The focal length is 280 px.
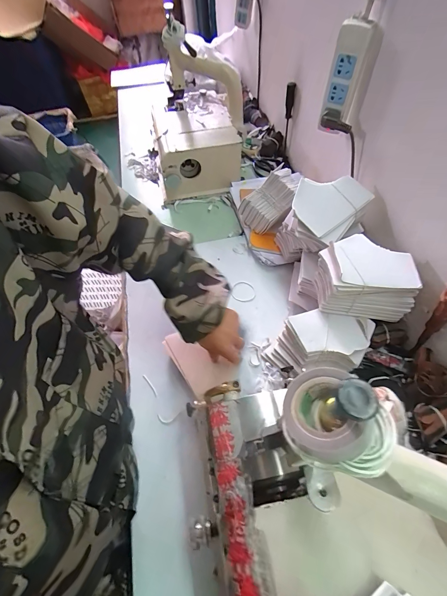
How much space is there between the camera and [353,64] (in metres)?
0.51

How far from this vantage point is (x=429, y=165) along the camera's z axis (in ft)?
1.68

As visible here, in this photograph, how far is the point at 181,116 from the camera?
2.846ft

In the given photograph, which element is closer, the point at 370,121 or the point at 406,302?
the point at 406,302

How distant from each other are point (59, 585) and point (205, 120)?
38.50 inches

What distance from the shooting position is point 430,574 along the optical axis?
0.28 metres

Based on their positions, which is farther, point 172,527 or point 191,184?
point 191,184

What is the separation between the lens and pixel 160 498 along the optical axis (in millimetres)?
450

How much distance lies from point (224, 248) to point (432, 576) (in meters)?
0.64

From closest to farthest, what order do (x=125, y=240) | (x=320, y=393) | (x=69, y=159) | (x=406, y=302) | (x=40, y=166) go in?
1. (x=320, y=393)
2. (x=40, y=166)
3. (x=69, y=159)
4. (x=125, y=240)
5. (x=406, y=302)

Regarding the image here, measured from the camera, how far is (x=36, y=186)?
26.2 cm

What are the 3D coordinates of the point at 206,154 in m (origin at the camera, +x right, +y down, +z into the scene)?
(-0.045, -0.383, 0.756)

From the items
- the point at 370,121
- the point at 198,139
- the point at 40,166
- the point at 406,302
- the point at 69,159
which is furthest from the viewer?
the point at 198,139

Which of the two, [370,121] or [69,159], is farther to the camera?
[370,121]

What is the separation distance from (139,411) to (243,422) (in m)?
0.24

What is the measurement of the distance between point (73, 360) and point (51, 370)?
0.04 m

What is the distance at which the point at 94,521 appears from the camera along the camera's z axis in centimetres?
28.4

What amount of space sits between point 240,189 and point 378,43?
0.43 metres

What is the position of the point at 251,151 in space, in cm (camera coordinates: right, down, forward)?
(9.4, -49.6, 96.0)

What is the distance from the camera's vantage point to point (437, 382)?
1.508 feet

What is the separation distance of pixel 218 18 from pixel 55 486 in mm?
1758

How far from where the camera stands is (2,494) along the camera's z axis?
0.21 metres

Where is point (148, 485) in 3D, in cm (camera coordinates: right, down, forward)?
(-12.2, 30.4, 46.0)
